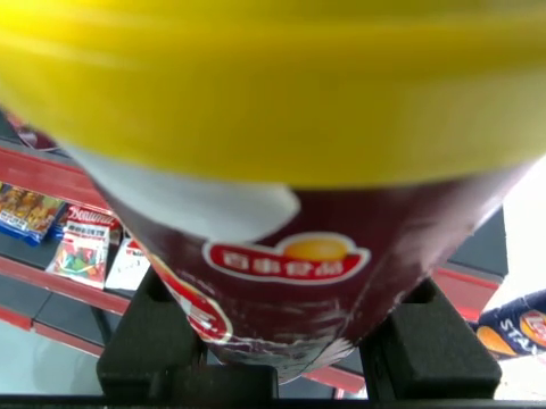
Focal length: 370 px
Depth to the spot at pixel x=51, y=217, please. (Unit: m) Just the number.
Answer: 0.748
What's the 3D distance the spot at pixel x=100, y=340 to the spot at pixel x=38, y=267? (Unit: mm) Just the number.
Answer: 406
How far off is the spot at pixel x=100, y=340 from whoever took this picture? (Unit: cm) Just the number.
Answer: 102.5
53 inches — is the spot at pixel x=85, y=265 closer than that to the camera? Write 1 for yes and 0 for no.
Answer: 1
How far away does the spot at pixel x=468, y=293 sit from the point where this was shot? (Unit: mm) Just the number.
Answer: 308
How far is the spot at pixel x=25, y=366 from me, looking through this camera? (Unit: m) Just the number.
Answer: 1.029
